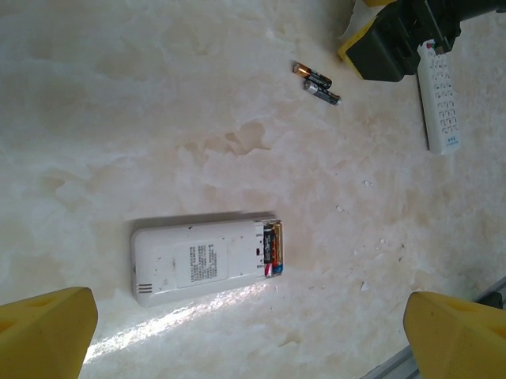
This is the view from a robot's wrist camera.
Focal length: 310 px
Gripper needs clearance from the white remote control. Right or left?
left
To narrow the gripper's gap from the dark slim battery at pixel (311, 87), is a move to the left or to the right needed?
right
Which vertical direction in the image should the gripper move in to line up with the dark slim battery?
up
